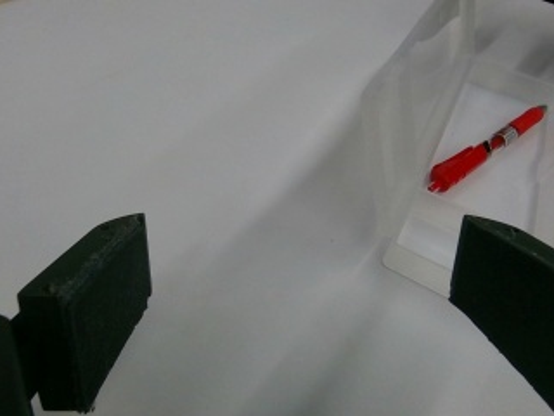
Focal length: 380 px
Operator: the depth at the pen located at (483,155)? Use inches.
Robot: About 9.3 inches.
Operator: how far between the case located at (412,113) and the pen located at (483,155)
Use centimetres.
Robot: About 8.9 centimetres apart.
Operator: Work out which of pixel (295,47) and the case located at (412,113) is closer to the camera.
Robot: It looks like the case located at (412,113) is nearer.
